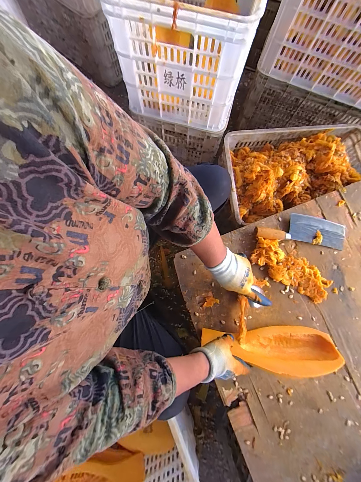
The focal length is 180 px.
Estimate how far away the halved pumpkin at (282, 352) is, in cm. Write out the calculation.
Edges: (202, 345), (338, 351)
True size ≈ 33.0 cm
Size in pixels = √((338 − 202)² + (351 − 345)²) = 136 px
Distance from the camera = focal length × true size ÷ size in pixels = 180 × 33.0 ÷ 136 = 43.7 cm
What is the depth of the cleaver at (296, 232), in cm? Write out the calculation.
Edges: (256, 228), (344, 242)
True size ≈ 25.9 cm
Size in pixels = √((344 − 256)² + (242 − 228)²) = 89 px
Distance from the camera = focal length × true size ÷ size in pixels = 180 × 25.9 ÷ 89 = 52.4 cm
